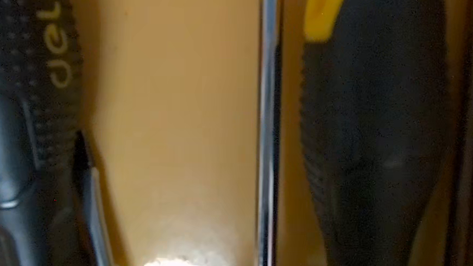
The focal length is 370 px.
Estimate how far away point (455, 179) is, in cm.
8.0
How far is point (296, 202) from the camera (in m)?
0.09
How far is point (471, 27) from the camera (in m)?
0.07
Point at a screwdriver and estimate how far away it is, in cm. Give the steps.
Pixel: (375, 100)
Opposite edges: (305, 166), (440, 166)
Size in pixels = 440 - 305 = 135 px
Actual size ≈ 2.4 cm
Depth = focal length × actual size / size in pixels = 370 × 2.4 / 135 = 6.6 cm
